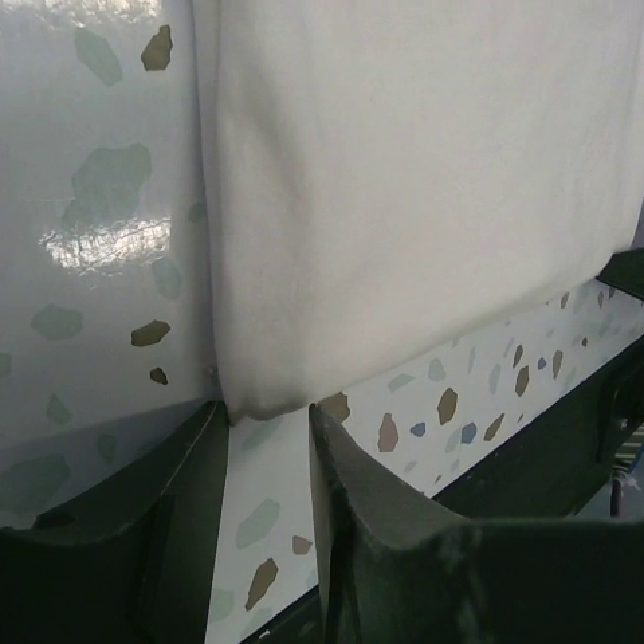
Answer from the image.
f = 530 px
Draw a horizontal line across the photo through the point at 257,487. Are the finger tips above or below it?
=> above
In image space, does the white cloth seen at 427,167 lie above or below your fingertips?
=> above
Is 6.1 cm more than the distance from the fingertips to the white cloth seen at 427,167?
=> no
